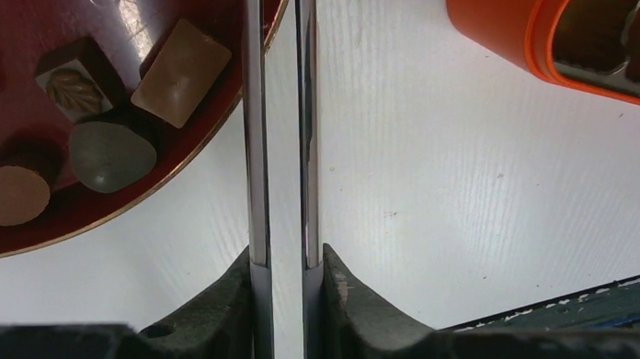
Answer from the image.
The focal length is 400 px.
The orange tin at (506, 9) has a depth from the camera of 13 centimetres.
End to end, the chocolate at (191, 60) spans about 3 centimetres.
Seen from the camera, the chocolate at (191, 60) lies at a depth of 14 centimetres.
